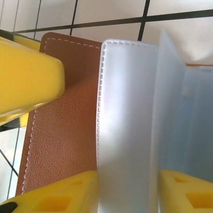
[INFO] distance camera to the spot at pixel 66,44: 11 cm.
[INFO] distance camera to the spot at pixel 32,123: 11 cm.
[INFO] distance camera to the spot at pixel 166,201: 7 cm.
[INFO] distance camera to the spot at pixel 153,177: 9 cm.
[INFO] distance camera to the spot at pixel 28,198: 7 cm.
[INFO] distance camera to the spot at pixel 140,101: 8 cm.
